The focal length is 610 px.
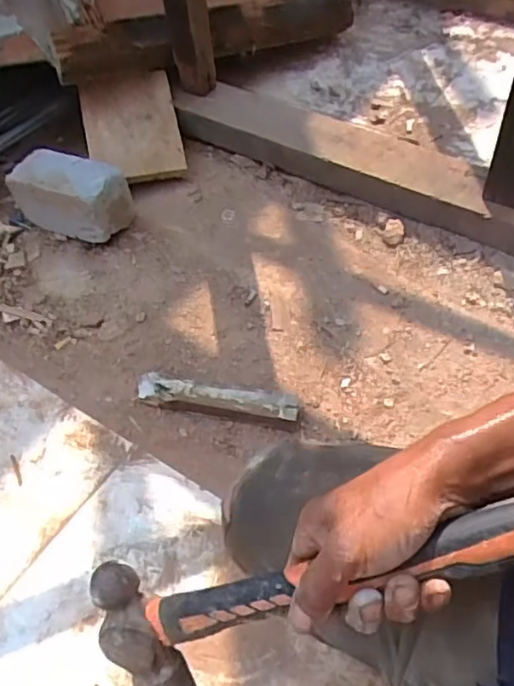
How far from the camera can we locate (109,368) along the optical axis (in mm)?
889

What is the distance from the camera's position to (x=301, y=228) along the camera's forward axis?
1.018 m

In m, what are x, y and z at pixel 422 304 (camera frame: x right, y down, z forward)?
(0.254, -0.059, 0.926)

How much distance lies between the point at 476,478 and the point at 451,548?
0.042 meters

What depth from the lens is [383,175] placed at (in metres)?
1.004

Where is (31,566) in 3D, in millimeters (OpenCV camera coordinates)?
(-268, 266, 725)

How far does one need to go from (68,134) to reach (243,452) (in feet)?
2.281

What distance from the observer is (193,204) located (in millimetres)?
1058

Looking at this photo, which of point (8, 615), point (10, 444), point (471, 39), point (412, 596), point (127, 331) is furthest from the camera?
point (471, 39)

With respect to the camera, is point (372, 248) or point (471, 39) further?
point (471, 39)

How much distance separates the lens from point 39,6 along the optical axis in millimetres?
985

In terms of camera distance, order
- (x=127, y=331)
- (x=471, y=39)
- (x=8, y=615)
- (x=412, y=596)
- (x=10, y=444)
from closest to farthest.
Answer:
(x=412, y=596), (x=8, y=615), (x=10, y=444), (x=127, y=331), (x=471, y=39)

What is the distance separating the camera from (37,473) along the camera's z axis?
2.607ft

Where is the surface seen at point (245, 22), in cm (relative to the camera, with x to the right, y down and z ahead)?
(-2.2, -59.2, 112.4)

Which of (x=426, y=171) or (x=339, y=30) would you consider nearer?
(x=426, y=171)

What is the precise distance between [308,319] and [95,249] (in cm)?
37.8

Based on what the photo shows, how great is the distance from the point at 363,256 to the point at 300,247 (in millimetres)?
106

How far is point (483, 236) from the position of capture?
0.966m

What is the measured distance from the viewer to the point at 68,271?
997 mm

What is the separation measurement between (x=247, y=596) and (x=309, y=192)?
77.9cm

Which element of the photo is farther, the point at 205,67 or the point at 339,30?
the point at 339,30

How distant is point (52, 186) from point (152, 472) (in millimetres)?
485

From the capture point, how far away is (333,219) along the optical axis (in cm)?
103.8
